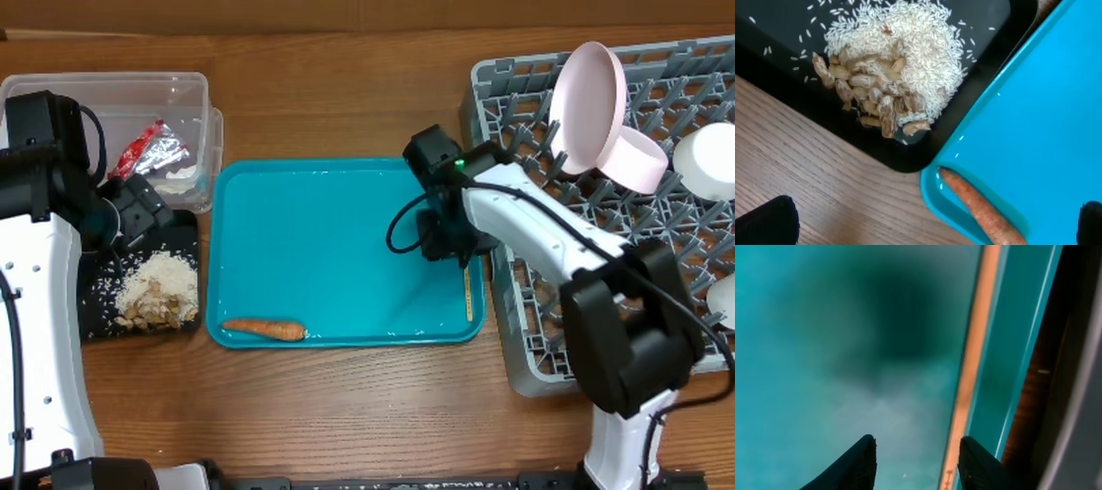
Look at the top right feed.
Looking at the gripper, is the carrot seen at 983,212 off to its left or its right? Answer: right
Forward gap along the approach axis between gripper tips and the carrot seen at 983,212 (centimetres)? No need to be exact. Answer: 16
